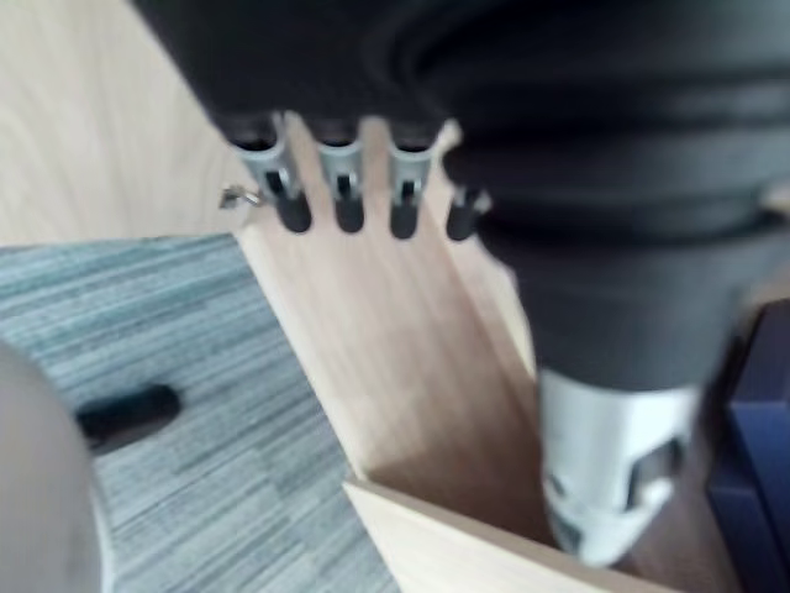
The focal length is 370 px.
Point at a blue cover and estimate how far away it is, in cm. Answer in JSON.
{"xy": [733, 494], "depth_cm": 32.3}
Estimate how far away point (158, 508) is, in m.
0.49
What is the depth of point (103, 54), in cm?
21.4
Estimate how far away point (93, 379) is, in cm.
47.7
